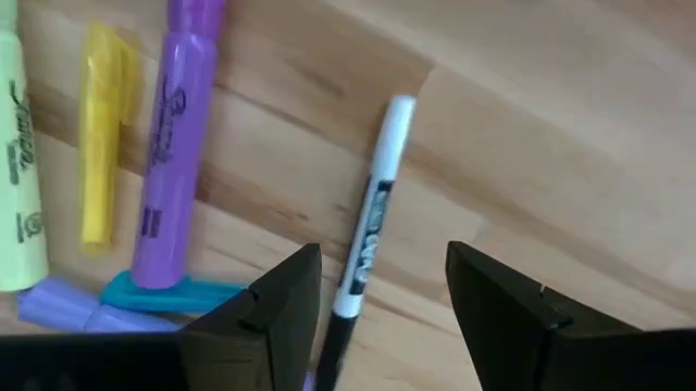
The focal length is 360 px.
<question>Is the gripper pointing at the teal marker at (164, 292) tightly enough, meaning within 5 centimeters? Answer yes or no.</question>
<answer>No</answer>
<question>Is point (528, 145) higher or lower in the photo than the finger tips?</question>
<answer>Higher</answer>
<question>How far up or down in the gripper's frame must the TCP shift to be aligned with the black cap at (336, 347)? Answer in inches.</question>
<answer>Down: 2.4 inches</answer>
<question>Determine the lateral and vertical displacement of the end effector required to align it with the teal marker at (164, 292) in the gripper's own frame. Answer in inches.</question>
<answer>Left: 3.5 inches, down: 1.3 inches</answer>
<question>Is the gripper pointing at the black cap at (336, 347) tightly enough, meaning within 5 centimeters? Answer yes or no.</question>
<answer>No</answer>
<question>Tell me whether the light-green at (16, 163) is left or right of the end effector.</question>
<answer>Left</answer>
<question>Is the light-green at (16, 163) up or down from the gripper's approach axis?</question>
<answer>Up</answer>
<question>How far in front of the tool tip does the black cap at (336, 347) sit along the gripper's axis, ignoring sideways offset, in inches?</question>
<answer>1.1 inches</answer>
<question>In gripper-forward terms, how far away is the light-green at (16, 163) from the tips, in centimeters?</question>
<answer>2.6 centimeters</answer>
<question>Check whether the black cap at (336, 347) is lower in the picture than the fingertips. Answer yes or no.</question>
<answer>Yes</answer>
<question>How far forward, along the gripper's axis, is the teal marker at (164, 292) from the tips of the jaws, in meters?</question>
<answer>0.027 meters</answer>
